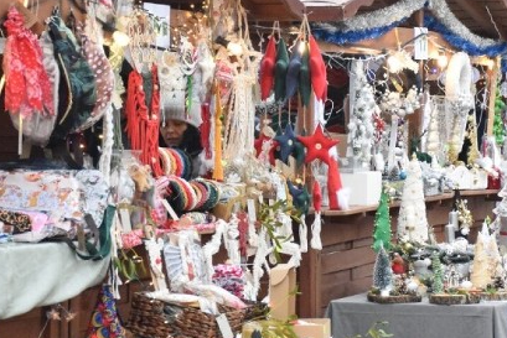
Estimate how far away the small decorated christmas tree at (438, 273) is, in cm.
807.8
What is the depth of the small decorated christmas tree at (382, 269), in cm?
799.6
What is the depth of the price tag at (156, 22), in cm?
685.5
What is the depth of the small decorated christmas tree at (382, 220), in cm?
839.1
